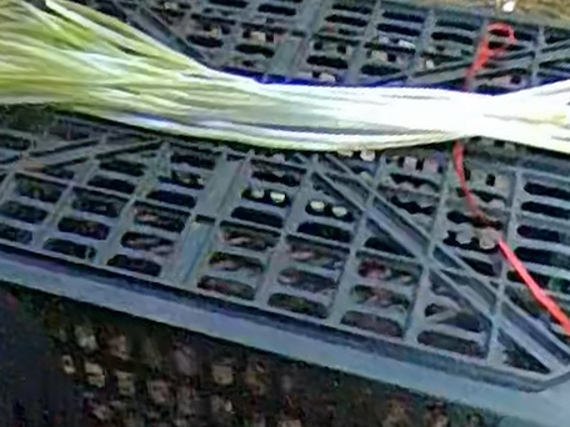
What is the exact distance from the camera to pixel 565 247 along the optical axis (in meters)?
0.547

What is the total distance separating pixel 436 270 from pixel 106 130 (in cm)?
23.9

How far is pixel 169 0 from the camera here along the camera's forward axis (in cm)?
73.9

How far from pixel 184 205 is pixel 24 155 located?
0.387ft

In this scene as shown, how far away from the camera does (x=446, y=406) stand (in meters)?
0.481

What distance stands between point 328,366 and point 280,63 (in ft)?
0.998

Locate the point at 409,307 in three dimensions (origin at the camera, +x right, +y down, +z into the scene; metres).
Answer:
(0.069, 0.052, 0.507)

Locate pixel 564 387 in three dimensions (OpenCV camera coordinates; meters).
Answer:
(0.142, 0.089, 0.472)

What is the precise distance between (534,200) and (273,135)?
0.170m

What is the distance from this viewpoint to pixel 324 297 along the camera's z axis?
20.05 inches

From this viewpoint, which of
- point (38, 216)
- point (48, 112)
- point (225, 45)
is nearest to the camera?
point (38, 216)

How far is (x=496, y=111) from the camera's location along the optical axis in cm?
60.4

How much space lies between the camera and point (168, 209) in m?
0.557

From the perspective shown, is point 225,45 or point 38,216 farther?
point 225,45

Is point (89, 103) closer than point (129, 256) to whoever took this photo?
No

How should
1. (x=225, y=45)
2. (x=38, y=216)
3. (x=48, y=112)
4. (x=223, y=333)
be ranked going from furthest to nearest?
(x=225, y=45), (x=48, y=112), (x=38, y=216), (x=223, y=333)

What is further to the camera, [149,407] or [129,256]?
[149,407]

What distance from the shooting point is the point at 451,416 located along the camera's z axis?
0.486 m

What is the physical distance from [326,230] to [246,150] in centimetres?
8.4

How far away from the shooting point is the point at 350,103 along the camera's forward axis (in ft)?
1.964

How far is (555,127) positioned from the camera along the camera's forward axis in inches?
23.54

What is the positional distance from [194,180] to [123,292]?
3.97 inches

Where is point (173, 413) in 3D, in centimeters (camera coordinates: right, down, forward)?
(-7.3, 13.0, 58.0)
